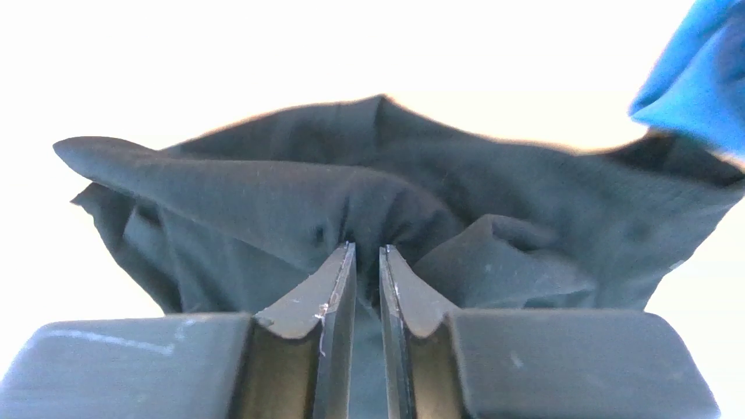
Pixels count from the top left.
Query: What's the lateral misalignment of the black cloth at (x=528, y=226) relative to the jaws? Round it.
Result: right by 8 centimetres
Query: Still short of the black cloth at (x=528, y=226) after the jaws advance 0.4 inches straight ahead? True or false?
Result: true
